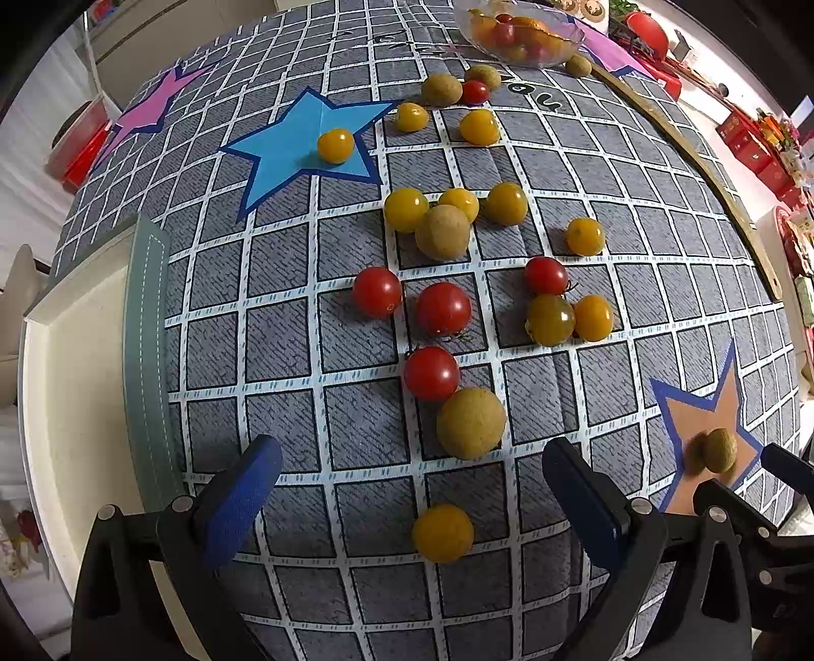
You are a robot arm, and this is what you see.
In a camera frame with z pointing forward, is the z-offset from the blue star at [300, 148] to the yellow cherry tomato at [442, 533] positive or negative?
A) negative
B) positive
Answer: A
After turning the image a quarter turn clockwise, would the red cherry tomato at [431, 372] sit below or above the blue star at [300, 148]?
A) below
B) above
Answer: A
Which of the tan longan at [470, 423] or the yellow cherry tomato at [442, 533] sits with a smaller gap to the image's lower border?
A) the tan longan
B) the yellow cherry tomato
Answer: B
